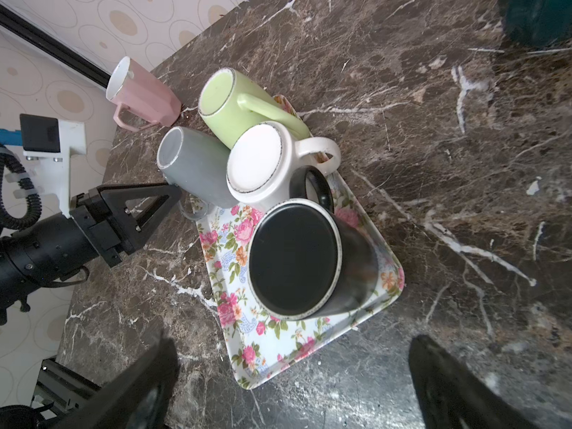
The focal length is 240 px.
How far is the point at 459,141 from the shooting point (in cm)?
21.3

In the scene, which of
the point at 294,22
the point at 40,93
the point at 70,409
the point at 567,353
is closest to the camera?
the point at 567,353

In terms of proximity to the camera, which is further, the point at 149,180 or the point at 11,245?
the point at 149,180

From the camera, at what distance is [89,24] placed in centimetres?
61.7

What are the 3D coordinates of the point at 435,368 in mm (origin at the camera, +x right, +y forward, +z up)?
(49, 76, -47)

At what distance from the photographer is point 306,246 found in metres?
0.164

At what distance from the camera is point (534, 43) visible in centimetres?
19.3

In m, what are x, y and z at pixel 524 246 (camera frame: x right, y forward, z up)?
(0.179, 0.172, -0.022)

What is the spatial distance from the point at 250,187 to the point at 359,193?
0.381 ft

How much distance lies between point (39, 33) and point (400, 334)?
0.999 meters

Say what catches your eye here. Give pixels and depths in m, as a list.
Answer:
- black mug [293, 260]: 0.166 m

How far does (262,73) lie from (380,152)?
0.256m

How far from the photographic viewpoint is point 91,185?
717 millimetres

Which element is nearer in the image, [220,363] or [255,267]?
[255,267]

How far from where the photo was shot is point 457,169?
0.209m

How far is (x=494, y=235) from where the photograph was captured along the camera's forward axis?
183mm

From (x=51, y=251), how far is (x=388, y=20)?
1.450ft

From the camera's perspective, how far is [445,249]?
200 mm
